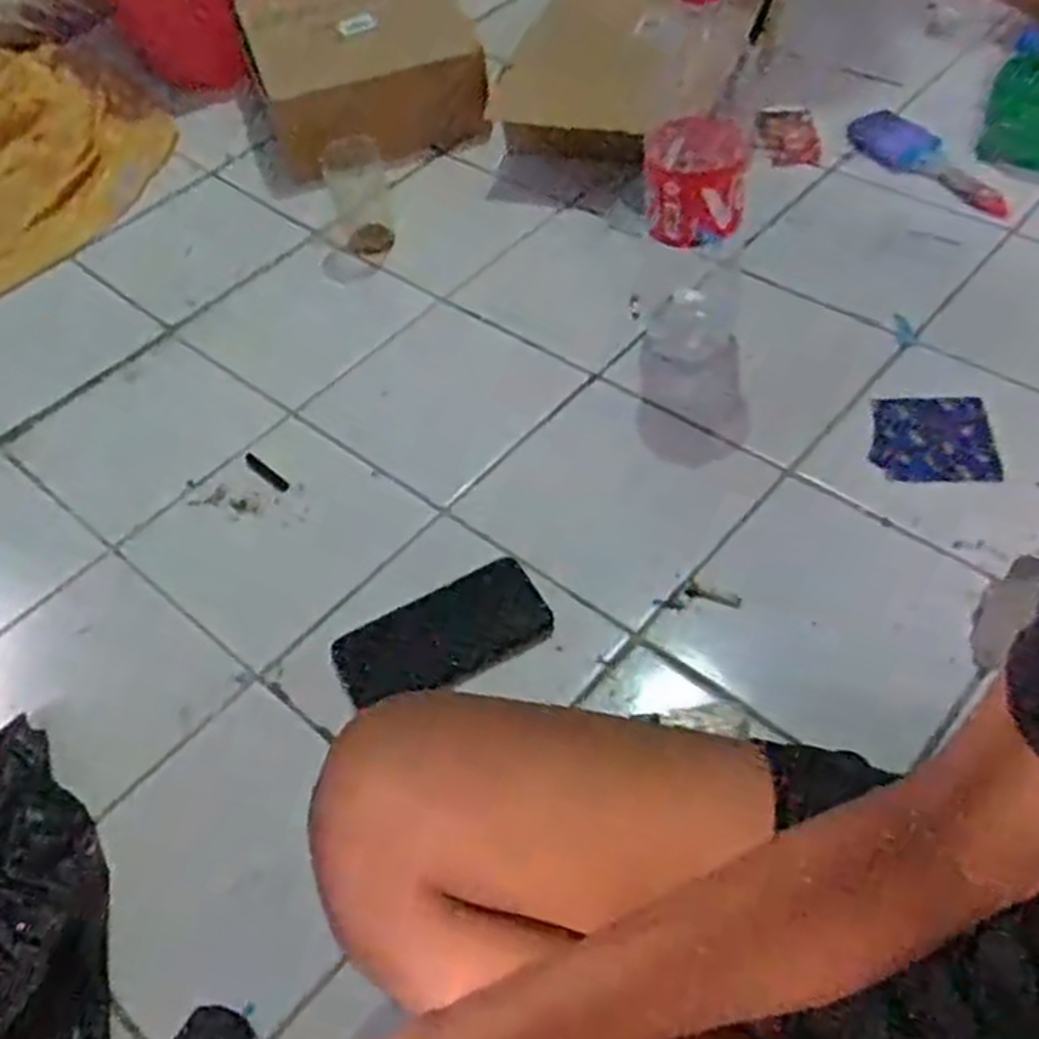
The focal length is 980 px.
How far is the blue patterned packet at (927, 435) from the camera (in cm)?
81.6
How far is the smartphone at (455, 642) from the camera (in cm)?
73.7
